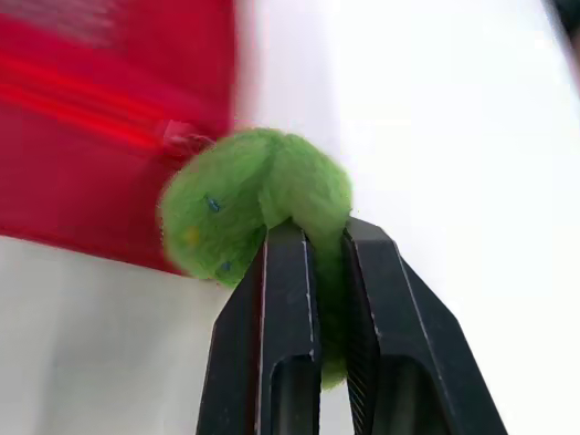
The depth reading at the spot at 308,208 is 0.08 m.
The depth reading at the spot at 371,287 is 0.07 m.
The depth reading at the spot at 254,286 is 0.07 m.
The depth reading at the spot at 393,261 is 0.07 m.
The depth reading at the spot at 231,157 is 0.09 m.
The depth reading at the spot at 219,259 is 0.10 m.
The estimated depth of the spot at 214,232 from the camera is 0.10 m.
